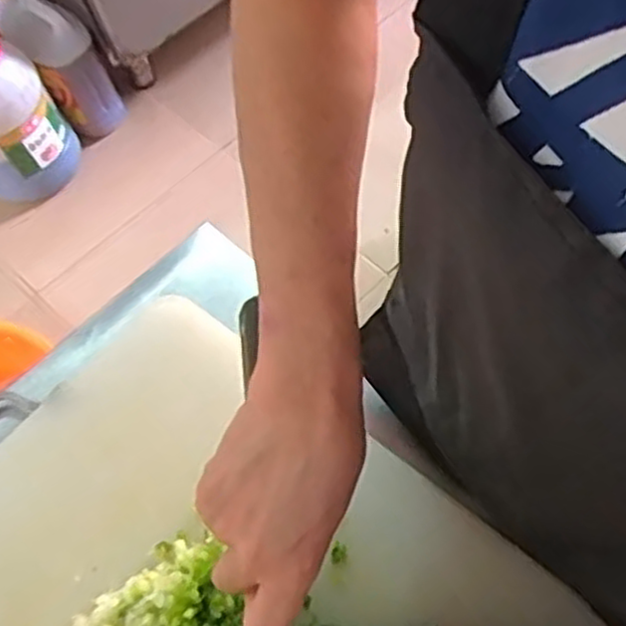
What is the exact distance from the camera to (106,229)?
5.346 ft

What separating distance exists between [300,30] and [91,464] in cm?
33.5

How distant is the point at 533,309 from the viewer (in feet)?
0.65

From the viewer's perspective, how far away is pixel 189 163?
165.3 centimetres

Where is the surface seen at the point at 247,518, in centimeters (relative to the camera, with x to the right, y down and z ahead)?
(-3.0, 9.6, 35.3)

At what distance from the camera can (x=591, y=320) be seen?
180 mm

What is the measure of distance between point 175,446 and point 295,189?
0.26 metres

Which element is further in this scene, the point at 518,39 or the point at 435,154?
the point at 435,154

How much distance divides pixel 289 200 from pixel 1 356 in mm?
1288

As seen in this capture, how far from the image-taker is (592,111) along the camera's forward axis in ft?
0.53

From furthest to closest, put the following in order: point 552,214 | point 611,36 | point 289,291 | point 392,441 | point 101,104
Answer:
point 101,104
point 392,441
point 289,291
point 552,214
point 611,36

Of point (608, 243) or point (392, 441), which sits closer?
point (608, 243)

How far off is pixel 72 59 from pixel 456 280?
1.51m

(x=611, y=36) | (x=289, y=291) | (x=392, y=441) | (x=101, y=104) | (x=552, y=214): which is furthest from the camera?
(x=101, y=104)

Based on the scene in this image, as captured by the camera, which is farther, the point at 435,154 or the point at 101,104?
the point at 101,104

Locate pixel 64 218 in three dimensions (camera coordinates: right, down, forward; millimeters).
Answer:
(-506, -193, 1639)

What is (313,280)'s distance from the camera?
0.35 meters

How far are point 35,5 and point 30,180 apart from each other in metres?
0.34

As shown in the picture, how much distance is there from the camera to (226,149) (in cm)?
165.2

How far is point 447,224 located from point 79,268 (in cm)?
146.5

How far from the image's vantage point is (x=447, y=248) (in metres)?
0.22

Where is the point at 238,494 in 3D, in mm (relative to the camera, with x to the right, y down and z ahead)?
(-34, 86, 357)

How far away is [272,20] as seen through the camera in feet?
1.11
